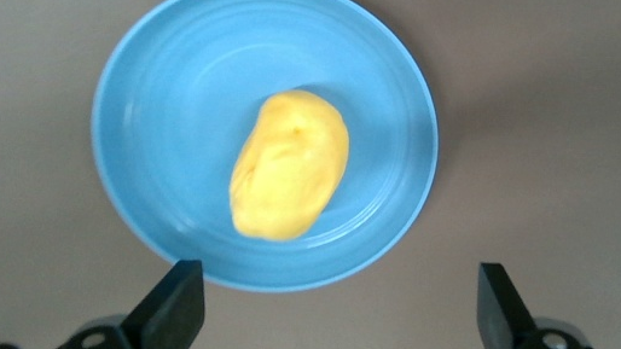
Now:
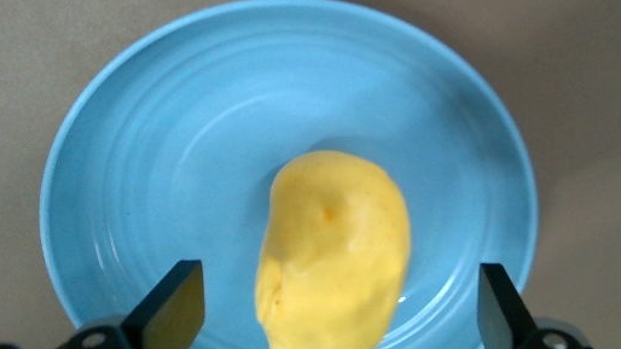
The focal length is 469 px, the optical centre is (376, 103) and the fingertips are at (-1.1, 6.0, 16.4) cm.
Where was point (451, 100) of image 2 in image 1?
[399, 84]
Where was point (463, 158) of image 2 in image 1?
[396, 129]
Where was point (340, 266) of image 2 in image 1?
[296, 165]
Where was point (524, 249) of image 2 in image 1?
[420, 198]
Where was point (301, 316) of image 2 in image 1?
[262, 192]
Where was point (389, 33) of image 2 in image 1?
[368, 25]
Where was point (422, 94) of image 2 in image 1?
[380, 73]
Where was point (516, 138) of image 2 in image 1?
[433, 123]
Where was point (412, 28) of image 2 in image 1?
[383, 26]
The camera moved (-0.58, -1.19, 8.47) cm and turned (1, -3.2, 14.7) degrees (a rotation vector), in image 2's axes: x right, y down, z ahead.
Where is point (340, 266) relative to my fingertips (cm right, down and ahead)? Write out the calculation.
Match in image 1: (296, 165)
Lens distortion: small
With the camera's turn undone = (296, 165) rotated by (-1, 3.2, -14.7) degrees = (342, 188)
Disparity in y = 188 - 266 = -78 px
Pixels from centre = 188 - 103 = 85 px
Depth = (focal length * move down - pixels from centre * move ahead) / disparity = (469 * (-1.19) - 85 * 8.47) / (-78) = (-558.11 - 719.95) / (-78) = -1278.06 / (-78) = 16.4 cm
Right of the camera = (x - centre x) * depth / focal length = (340 - 376) * 16.4 / 469 = -1.3 cm
Down from the camera = (y - centre y) * depth / focal length = (266 - 103) * 16.4 / 469 = 5.7 cm
From the fingertips = (right, down, depth) - fingertips = (-1.3, 5.7, 16.4) - (-1.1, 6.0, 16.4) = (-0.2, -0.3, 0.0) cm
Between the fingers? yes
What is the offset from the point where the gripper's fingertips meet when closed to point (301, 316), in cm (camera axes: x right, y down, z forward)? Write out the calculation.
Match in image 1: (262, 192)
Lens distortion: small
With the camera's turn undone = (262, 192) rotated by (-1, 3.2, -14.7) degrees = (316, 222)
Disparity in y = 222 - 316 = -94 px
Pixels from centre = 222 - 103 = 119 px
Depth = (focal length * move down - pixels from centre * move ahead) / disparity = (469 * (-1.19) - 119 * 8.47) / (-94) = (-558.11 - 1007.93) / (-94) = -1566.04 / (-94) = 16.7 cm
Right of the camera = (x - centre x) * depth / focal length = (301 - 376) * 16.7 / 469 = -2.7 cm
Down from the camera = (y - centre y) * depth / focal length = (316 - 103) * 16.7 / 469 = 7.6 cm
From the fingertips = (right, down, depth) - fingertips = (-2.7, 7.6, 16.7) - (-1.1, 6.0, 16.4) = (-1.6, 1.6, 0.3) cm
Between the fingers? maybe
